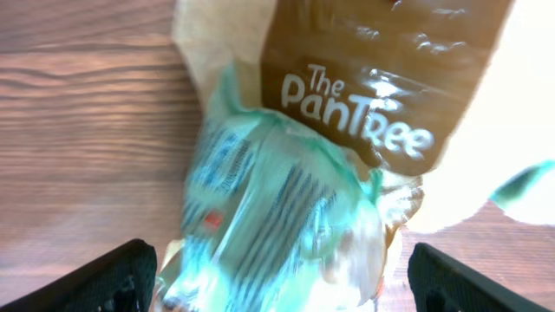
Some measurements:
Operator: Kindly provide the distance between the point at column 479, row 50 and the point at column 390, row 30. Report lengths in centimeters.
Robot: 2.7 centimetres
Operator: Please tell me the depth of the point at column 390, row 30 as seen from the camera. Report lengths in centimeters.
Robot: 8.5 centimetres
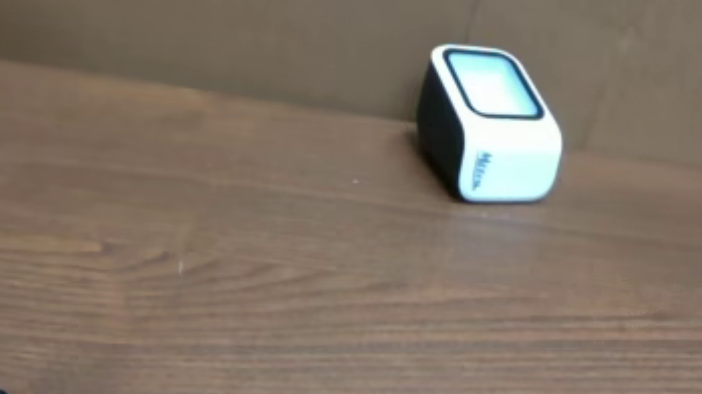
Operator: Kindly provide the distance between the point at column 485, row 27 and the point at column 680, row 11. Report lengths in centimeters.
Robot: 17.9 centimetres
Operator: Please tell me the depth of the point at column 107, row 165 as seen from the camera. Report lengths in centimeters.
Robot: 46.3 centimetres
